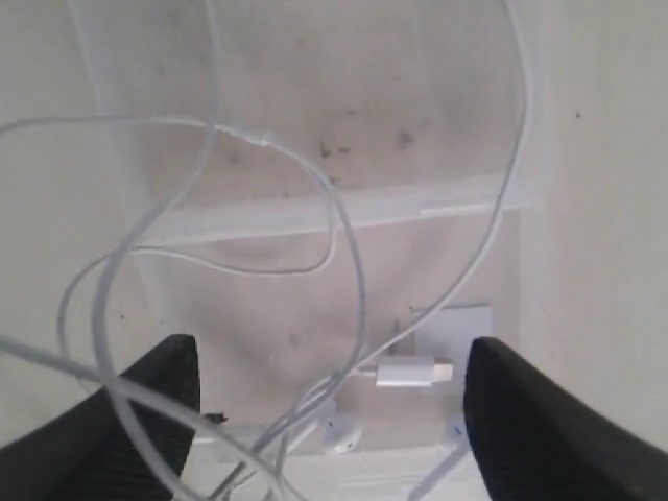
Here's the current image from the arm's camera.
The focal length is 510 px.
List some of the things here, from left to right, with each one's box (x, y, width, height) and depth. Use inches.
- clear plastic container: [70, 0, 451, 243]; 5.5 in
- white earbud: [321, 411, 41, 43]; 6.9 in
- white cable connector: [358, 356, 96, 31]; 6.6 in

